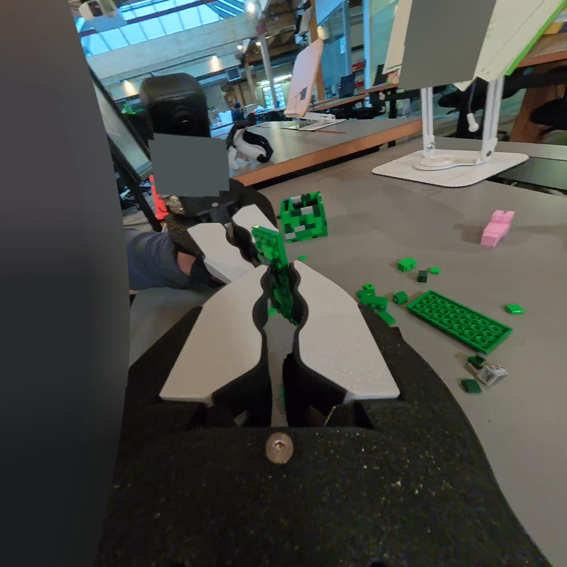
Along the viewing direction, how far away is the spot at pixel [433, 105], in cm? 363.8 centimetres
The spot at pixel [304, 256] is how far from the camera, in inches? 13.0 inches
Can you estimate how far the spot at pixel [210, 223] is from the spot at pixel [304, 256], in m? 0.159 metres
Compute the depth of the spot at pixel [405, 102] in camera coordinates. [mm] 2440 millimetres
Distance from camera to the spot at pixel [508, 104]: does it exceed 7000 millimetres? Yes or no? No
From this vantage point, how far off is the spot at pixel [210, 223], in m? 0.200 metres
